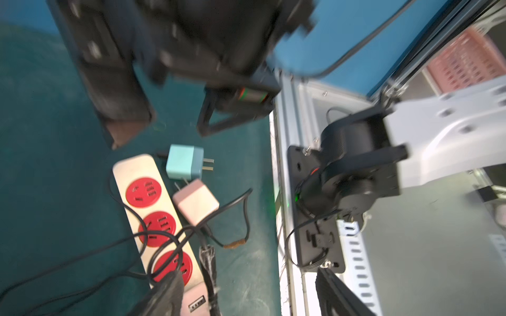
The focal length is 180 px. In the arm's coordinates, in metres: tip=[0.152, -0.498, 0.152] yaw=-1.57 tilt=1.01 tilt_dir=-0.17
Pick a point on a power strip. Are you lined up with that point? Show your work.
Power strip: at (141, 187)
Where the gripper would land if it went straight down: (221, 272)
Gap right in the image ≈ -0.100 m
Gap up in the image ≈ 0.080 m
Image right, in the arm's axes = (cos(yaw), sin(yaw)) = (cos(-1.57), sin(-1.57)) = (0.001, -1.000)
Image up, in the arm's axes = (-sin(yaw), cos(yaw)) = (1.000, 0.001)
Move = gap right * image right + gap up * image up = -0.100 * (0.001, -1.000) + 0.080 * (1.000, 0.001) = (0.080, 0.100) m
Target = tip + move = (0.152, -0.498) + (0.080, 0.100) = (0.232, -0.398) m
Distance to move = sqrt(0.080^2 + 0.100^2) = 0.128 m
Lined up (within 0.02 m)? 0.128 >= 0.02, so no
